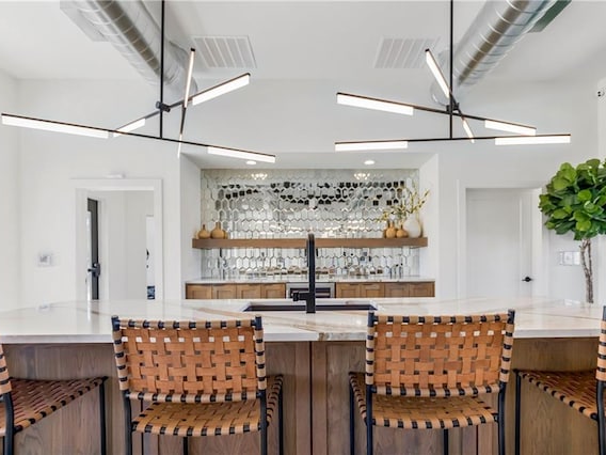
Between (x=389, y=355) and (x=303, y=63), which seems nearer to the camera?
(x=389, y=355)

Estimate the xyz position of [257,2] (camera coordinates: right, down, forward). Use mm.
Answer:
(-315, -1569, 2935)

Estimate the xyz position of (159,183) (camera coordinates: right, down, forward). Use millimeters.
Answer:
(-1516, -468, 4479)

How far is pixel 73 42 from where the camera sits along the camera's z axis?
11.7 feet

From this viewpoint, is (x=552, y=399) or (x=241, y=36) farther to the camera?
(x=241, y=36)

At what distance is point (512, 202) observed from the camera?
15.4 ft

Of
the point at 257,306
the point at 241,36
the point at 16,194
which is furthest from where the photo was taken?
the point at 16,194

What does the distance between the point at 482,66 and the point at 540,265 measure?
237 cm

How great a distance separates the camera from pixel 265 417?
1543 mm

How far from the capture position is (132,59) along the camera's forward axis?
10.7ft

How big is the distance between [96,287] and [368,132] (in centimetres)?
422

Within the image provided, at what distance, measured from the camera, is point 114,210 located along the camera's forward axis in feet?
20.3

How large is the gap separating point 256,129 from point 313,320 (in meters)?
2.91

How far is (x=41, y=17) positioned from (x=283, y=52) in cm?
186

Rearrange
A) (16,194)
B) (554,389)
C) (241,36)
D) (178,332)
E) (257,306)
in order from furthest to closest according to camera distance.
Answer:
(16,194) > (241,36) > (257,306) > (554,389) > (178,332)

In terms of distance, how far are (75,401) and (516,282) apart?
14.5ft

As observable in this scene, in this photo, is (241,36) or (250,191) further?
(250,191)

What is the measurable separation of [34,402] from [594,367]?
8.35ft

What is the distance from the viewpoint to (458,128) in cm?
443

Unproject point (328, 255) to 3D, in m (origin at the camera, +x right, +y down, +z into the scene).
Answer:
(0.32, 0.36, 5.29)

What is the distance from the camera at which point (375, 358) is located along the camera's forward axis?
5.01 feet

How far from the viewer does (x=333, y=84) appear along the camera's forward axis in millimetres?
4433

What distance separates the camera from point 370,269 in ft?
17.2
